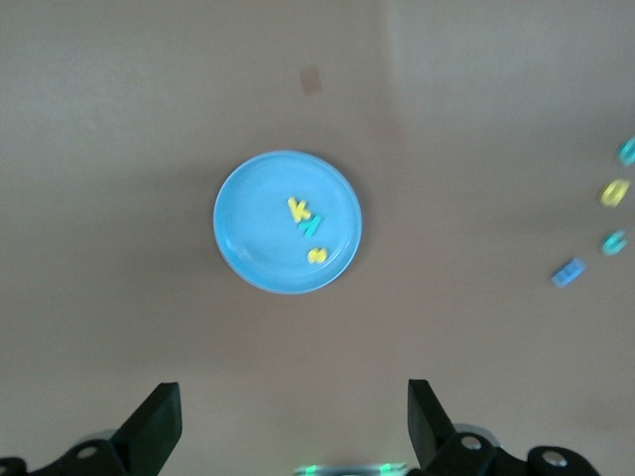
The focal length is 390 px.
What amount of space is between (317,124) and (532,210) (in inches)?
12.29

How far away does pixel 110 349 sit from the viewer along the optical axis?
2.035 feet

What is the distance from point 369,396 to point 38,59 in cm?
66.7

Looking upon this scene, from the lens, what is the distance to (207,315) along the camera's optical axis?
592mm

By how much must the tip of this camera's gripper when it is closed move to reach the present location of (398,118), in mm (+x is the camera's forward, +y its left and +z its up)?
(321, -109, 219)

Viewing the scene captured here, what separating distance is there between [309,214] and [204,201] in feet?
0.478

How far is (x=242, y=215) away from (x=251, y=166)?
7.1 centimetres

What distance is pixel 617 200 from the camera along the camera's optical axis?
50.5 centimetres

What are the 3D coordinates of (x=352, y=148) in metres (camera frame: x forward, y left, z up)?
(0.500, -0.042, 0.122)

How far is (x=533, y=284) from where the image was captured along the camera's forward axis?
55.4 cm

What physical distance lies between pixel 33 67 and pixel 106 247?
9.68 inches

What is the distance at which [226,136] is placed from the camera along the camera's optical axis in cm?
50.1

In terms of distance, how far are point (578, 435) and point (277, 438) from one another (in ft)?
1.677

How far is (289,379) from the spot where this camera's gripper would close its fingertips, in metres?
0.491

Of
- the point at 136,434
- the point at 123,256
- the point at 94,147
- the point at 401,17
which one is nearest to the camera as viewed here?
the point at 136,434

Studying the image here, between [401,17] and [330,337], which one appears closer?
[401,17]

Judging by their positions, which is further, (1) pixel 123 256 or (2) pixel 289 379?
(2) pixel 289 379

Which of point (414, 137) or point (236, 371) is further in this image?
point (236, 371)

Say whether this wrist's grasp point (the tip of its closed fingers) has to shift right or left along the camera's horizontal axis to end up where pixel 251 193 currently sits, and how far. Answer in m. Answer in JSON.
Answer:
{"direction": "left", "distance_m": 0.083}

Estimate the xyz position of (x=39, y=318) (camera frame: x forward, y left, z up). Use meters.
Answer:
(0.607, 0.448, -0.122)

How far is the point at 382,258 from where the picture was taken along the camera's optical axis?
1.803ft

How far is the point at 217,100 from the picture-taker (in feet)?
1.595

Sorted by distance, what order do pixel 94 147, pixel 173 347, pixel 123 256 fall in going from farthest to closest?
pixel 173 347 > pixel 123 256 > pixel 94 147

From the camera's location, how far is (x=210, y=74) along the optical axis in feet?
1.562

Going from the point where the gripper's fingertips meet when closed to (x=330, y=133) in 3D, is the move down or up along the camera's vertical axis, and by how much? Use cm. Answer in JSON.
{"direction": "up", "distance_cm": 20.2}

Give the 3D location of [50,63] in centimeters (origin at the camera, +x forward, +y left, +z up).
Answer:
(47.9, 34.0, 22.4)

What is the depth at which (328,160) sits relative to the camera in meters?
0.506
